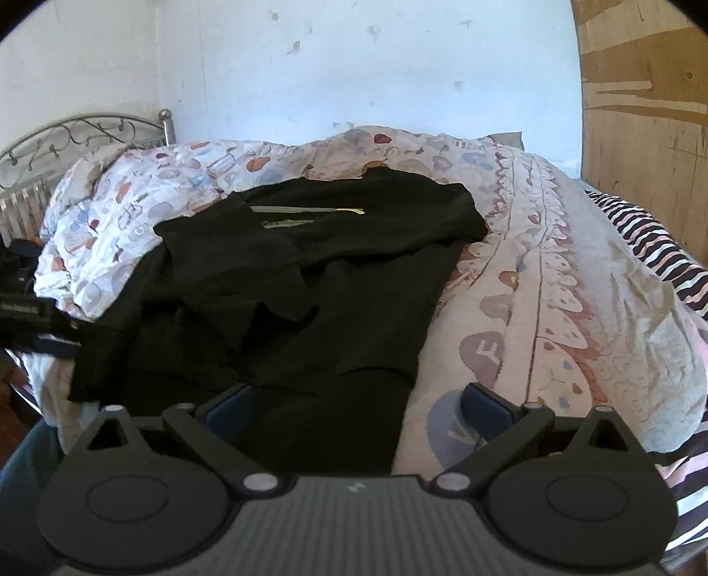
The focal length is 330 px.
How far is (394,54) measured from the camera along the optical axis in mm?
1195

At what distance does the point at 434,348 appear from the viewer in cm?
18.7

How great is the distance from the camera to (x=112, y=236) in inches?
22.85

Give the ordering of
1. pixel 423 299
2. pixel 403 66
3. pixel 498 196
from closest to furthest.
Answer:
pixel 423 299 → pixel 498 196 → pixel 403 66

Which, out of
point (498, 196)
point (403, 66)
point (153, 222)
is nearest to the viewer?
point (498, 196)

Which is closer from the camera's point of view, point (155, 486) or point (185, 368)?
point (155, 486)

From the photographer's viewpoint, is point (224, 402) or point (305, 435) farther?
point (305, 435)

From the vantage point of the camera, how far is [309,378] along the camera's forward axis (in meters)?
0.186

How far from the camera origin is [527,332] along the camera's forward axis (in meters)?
0.184

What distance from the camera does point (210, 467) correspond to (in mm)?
59

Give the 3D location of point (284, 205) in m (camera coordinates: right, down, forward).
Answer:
(-0.122, -0.173, 0.528)

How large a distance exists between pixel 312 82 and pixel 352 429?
1.704 m

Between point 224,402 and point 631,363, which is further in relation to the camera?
point 631,363

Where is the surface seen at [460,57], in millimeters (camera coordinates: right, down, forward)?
(474, -1143, 1127)

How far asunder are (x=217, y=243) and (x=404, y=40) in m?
1.408

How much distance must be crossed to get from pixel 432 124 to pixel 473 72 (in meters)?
0.340

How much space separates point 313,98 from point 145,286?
1.482m

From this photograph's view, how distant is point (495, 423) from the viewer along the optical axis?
100 mm

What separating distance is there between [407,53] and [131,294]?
1.530m

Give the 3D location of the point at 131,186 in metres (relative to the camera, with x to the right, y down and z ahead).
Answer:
(-0.600, -0.323, 0.678)

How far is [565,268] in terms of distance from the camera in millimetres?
279

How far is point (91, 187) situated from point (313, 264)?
0.921 m

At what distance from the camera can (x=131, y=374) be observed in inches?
9.20
